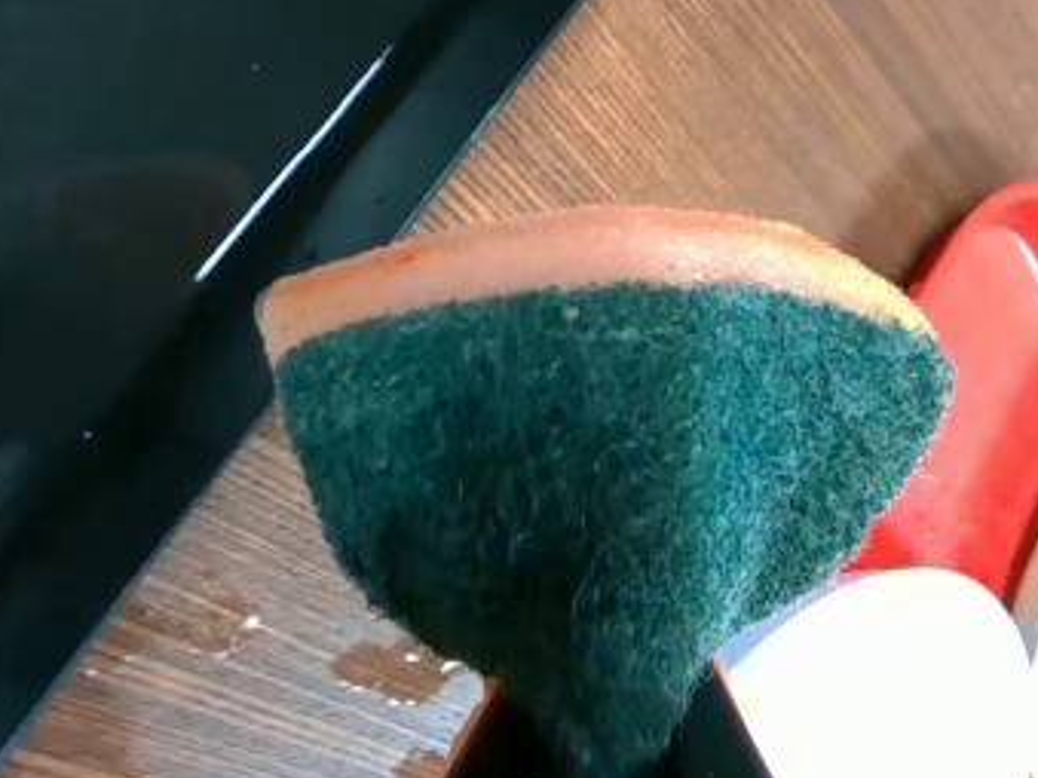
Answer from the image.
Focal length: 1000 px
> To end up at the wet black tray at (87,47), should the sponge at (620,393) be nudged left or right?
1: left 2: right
1
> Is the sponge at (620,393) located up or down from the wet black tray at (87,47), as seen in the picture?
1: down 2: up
1
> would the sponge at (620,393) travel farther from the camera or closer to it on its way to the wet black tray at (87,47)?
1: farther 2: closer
1
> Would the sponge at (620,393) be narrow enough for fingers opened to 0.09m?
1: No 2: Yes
2
